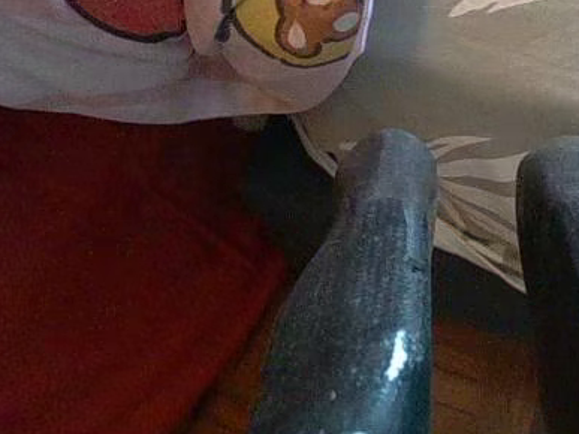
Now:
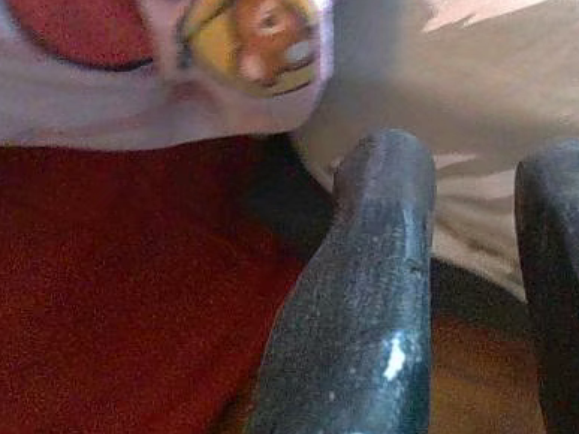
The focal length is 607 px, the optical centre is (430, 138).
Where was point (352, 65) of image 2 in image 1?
[378, 45]
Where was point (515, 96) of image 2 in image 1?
[531, 80]
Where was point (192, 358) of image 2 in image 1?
[170, 348]
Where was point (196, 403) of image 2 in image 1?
[171, 395]
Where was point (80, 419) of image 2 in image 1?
[57, 405]
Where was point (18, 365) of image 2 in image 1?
[3, 344]
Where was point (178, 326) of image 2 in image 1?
[159, 315]
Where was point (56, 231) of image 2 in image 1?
[48, 209]
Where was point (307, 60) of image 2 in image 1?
[353, 31]
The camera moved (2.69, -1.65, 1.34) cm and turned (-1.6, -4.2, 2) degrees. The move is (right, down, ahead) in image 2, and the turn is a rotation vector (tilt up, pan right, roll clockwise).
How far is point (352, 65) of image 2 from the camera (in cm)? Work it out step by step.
In image 1: (378, 45)
Lens distortion: small
With the camera's turn undone = (378, 45) rotated by (1.6, 4.2, -2) degrees = (419, 29)
Disparity in x = 419 − 352 = 67 px
Pixels from centre = 419 − 430 = -11 px
Depth = (focal length × move right − pixels from centre × move ahead) ÷ disparity = (607 × 2.69 − (-11) × 1.34) ÷ 67 = (1632.83 − (-14.74)) ÷ 67 = 1647.57 ÷ 67 = 24.6 cm
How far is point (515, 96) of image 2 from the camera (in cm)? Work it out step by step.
In image 1: (531, 80)
Lens distortion: small
With the camera's turn undone = (531, 80) rotated by (1.6, 4.2, -2) degrees = (575, 57)
Disparity in x = 575 − 515 = 60 px
Pixels from centre = 575 − 430 = 145 px
Depth = (focal length × move right − pixels from centre × move ahead) ÷ disparity = (607 × 2.69 − 145 × 1.34) ÷ 60 = (1632.83 − 194.3) ÷ 60 = 1438.53 ÷ 60 = 24.0 cm
